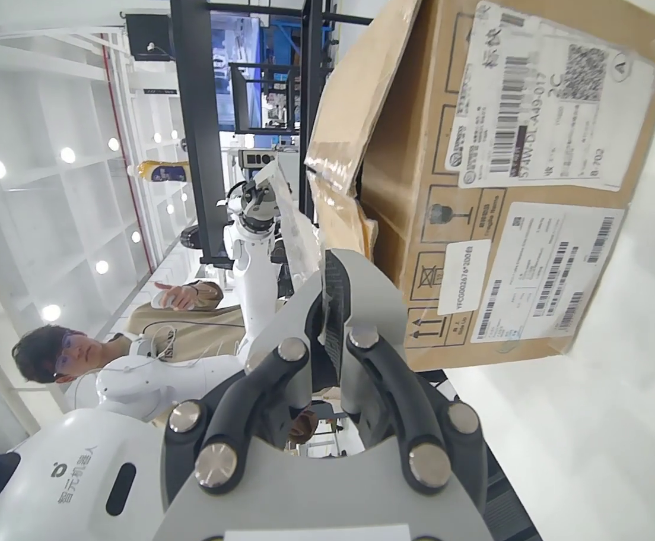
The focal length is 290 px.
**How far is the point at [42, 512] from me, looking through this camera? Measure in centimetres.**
31.7 centimetres.

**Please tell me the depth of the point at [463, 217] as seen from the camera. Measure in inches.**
6.3 inches.

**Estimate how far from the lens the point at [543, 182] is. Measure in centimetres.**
15.6 centimetres.

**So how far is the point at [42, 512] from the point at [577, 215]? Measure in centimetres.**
60.5 centimetres.

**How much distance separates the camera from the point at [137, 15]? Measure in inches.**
117.5 inches.

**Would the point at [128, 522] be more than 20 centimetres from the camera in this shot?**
Yep.

